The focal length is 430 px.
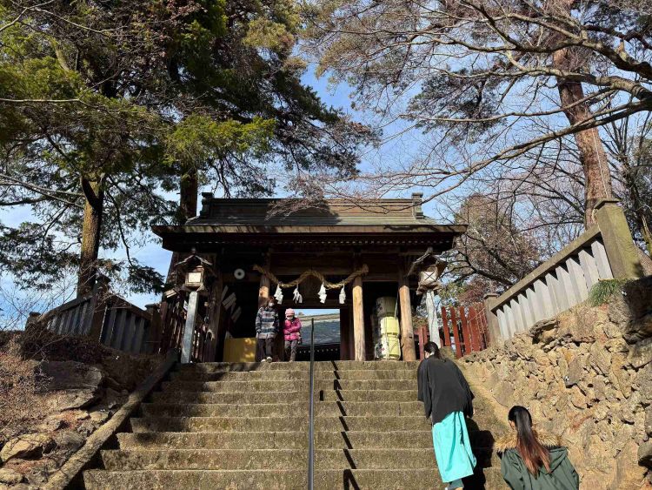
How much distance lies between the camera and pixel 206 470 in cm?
437

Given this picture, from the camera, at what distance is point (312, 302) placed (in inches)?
436

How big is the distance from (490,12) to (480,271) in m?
8.31

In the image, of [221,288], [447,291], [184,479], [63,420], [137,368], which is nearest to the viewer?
[184,479]

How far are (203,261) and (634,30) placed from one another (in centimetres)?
801

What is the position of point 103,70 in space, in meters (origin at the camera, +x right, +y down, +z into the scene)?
(-4.49, -3.51, 8.71)

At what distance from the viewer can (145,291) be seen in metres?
11.1

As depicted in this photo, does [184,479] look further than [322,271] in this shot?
No

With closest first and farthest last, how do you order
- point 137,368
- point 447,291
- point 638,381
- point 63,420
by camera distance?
point 638,381, point 63,420, point 137,368, point 447,291

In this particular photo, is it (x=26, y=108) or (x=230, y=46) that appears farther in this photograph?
(x=230, y=46)

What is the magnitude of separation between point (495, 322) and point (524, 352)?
144 centimetres

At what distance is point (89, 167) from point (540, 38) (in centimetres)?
767

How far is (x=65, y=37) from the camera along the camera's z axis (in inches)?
259

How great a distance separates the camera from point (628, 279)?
161 inches

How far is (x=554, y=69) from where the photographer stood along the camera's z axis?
527 centimetres

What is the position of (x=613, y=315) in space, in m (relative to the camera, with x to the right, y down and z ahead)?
(2.73, 0.67, 4.09)

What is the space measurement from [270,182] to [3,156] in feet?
23.3

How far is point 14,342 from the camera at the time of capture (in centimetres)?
612

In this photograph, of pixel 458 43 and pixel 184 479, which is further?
pixel 458 43

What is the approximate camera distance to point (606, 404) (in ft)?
13.2

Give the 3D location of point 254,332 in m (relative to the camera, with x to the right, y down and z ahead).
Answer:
(-2.16, 2.64, 12.98)

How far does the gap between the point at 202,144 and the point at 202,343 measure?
4.48 meters

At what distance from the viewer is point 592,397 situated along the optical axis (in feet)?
13.9
